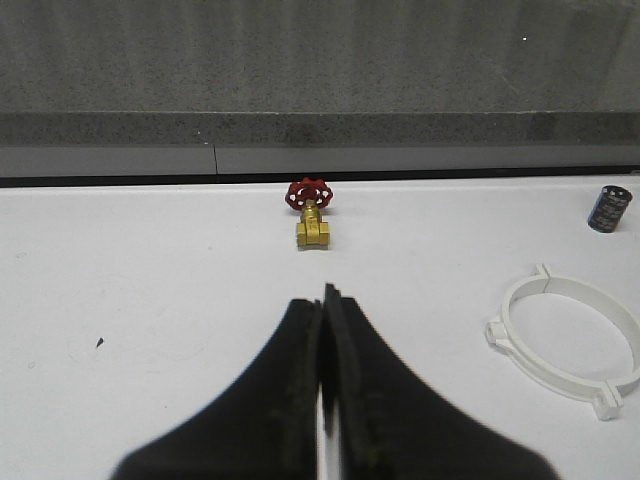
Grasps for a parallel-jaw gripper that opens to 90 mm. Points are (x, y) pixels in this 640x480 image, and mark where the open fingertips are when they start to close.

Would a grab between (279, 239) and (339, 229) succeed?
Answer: Yes

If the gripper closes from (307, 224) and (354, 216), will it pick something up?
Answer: No

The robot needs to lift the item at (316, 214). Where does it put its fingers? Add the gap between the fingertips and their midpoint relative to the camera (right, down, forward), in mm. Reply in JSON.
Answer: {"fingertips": [[286, 219], [333, 213]], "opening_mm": 51, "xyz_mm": [-12, -1, 524]}

